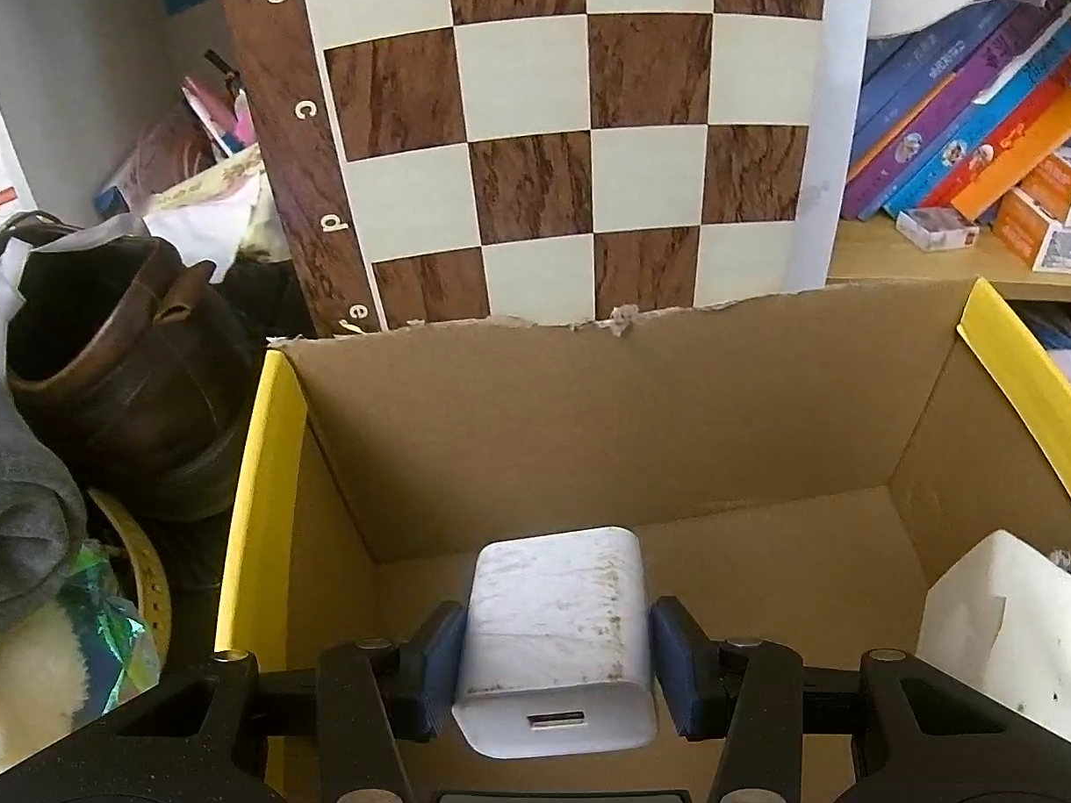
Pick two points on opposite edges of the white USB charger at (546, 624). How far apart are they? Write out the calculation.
Physical size ~ 5.0 cm
Endpoints: (540, 536), (557, 755)
Size in pixels = sqrt((557 - 540)**2 + (755 - 536)**2) = 220 px
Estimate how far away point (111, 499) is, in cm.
20.1
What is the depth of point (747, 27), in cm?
13.2
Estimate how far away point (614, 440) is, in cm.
22.6
